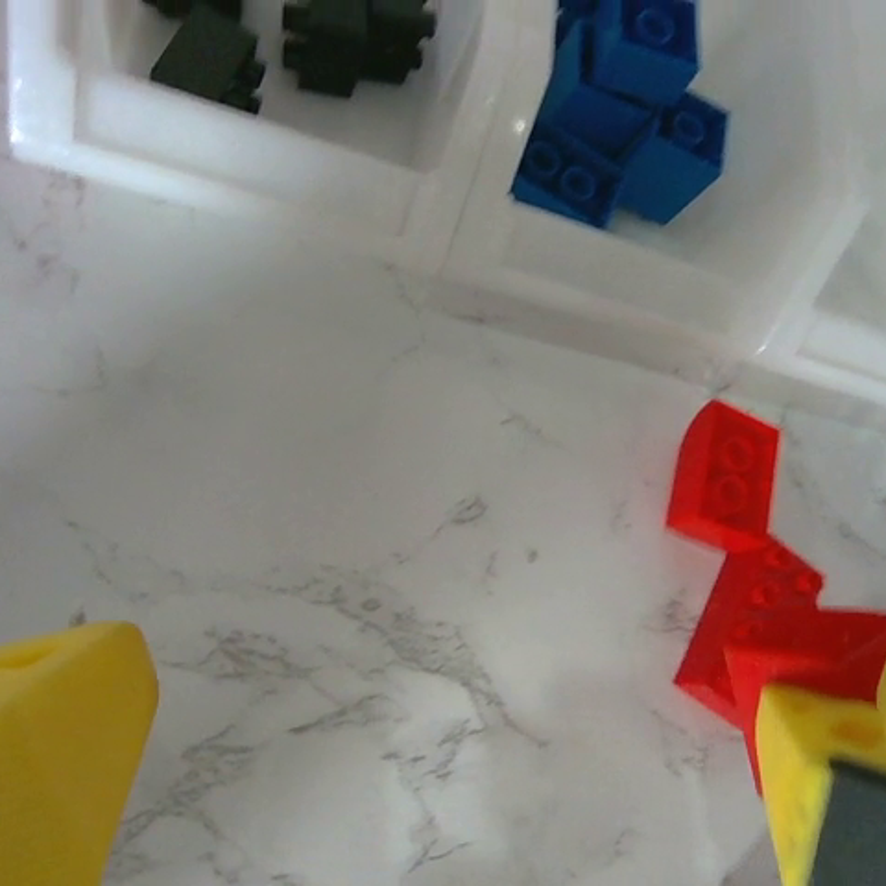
Determine the left-right offset of the blue lego located at (645,37) from the fingertips. Use mm. Number only. Use signs: + is right. +41
Relative move from jaws to the blue brick located at (672,165)? Use mm. Number only. Count right and down and forward as positive. [+57, -29, +219]
To point directly at the blue lego located at (645,37), which way does the arm need to shift in the wrist camera view, upward or downward? up
How far is the stray red lego located at (722,490) displaced sideways from the gripper fingers? Use mm. Number only. Positive means right. +73
From the tips of the fingers, how far forward along the approach axis is the blue lego located at (645,37)? Use mm. Number only. 211
